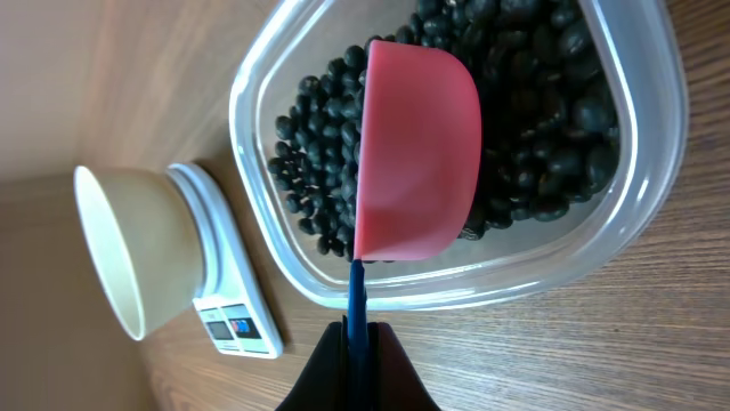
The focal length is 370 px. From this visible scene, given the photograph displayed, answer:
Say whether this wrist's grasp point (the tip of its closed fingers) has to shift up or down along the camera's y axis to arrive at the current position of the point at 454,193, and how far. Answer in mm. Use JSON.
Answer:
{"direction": "up", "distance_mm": 38}

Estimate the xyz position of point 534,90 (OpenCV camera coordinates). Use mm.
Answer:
(53, -35, 113)

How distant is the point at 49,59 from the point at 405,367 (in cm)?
70.9

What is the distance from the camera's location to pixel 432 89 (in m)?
0.104

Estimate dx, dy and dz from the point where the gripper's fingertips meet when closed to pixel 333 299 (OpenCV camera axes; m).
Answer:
(-0.012, 0.006, 0.063)

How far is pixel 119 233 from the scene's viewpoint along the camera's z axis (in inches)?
11.02

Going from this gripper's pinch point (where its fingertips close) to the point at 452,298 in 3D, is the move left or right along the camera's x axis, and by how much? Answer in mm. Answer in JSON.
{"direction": "right", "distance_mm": 28}

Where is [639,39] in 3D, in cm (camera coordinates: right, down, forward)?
(5.3, -3.2, 7.0)

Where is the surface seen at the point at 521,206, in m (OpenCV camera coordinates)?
(0.056, 0.000, 0.129)

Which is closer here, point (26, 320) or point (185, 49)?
point (185, 49)

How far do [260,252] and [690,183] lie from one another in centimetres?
31.0

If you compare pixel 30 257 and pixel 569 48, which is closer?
pixel 569 48

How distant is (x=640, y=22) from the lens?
70 millimetres

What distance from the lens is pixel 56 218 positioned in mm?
937

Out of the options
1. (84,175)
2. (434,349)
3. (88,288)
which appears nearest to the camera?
(434,349)

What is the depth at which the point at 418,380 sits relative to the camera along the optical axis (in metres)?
0.064

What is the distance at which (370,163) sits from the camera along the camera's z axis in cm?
10.1

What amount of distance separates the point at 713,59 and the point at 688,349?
0.103 meters

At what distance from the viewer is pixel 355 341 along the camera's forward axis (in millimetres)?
79

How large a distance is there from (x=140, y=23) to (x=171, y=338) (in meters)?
0.529

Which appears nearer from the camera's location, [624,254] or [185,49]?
[624,254]

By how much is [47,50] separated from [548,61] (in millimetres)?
675

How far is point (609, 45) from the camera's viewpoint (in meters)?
0.071

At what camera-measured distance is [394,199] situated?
10.4 cm

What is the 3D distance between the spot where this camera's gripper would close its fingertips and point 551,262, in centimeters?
5.2

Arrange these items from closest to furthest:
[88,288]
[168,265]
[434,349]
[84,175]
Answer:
1. [434,349]
2. [168,265]
3. [84,175]
4. [88,288]

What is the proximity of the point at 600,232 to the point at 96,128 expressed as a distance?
0.813m
